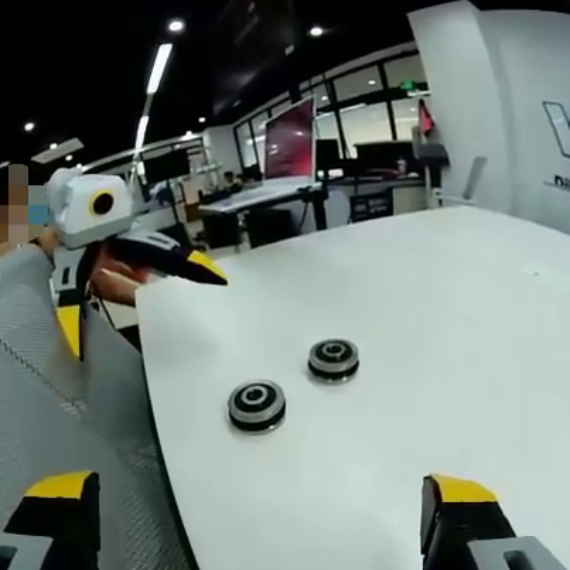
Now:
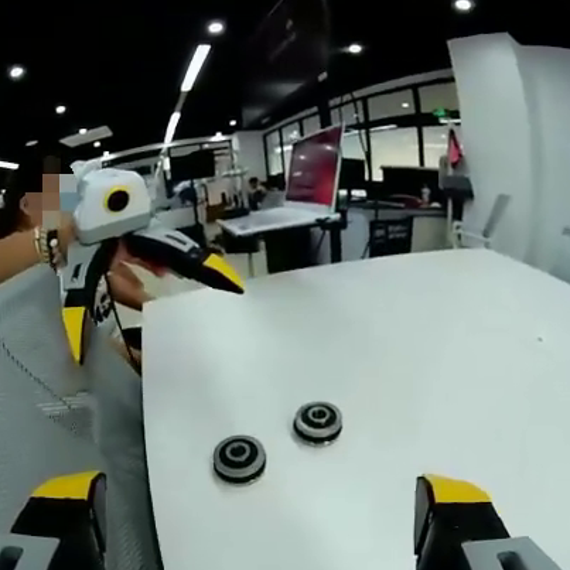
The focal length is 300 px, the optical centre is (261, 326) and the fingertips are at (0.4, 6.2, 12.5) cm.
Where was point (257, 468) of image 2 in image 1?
[277, 411]
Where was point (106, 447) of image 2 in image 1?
[108, 433]
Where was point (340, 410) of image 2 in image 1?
[354, 345]
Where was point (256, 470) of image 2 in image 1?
[276, 413]
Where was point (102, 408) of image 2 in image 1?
[103, 398]
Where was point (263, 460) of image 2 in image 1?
[283, 401]
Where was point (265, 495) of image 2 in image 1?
[285, 441]
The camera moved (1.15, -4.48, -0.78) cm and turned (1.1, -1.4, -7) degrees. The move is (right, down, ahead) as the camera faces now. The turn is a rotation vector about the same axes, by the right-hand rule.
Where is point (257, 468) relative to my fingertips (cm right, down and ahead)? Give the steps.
Same point in image 1: (277, 411)
Lens distortion: too large to triangulate
Depth by eye ~ 21.0 cm
Right of the camera ~ -0.3 cm
Down from the camera ~ 10.8 cm
Offset = (right, down, depth) - fingertips = (-0.3, 10.8, 21.0) - (0.4, 6.2, 12.5) = (-0.7, 4.6, 8.5) cm
Between the fingers? no
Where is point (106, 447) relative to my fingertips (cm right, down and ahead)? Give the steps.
Same point in image 1: (108, 433)
Lens distortion: too large to triangulate
Depth by eye ~ 24.1 cm
Right of the camera ~ -14.7 cm
Down from the camera ~ 11.5 cm
Offset = (right, down, depth) - fingertips = (-14.7, 11.5, 24.1) - (0.4, 6.2, 12.5) = (-15.1, 5.3, 11.6) cm
Between the fingers? no
